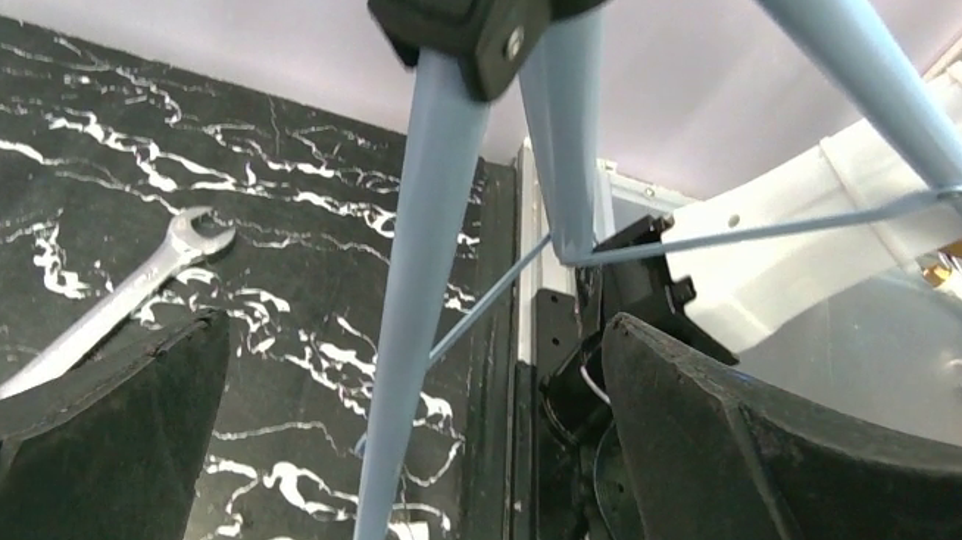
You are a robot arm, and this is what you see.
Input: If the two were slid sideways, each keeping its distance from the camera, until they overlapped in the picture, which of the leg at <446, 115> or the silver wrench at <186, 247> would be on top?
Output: the leg
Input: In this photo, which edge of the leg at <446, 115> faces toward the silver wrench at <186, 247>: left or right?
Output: left
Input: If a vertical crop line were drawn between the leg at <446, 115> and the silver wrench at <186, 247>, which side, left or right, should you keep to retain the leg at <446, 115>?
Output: right
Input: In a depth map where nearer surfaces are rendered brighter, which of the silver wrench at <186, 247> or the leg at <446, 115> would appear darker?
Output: the silver wrench
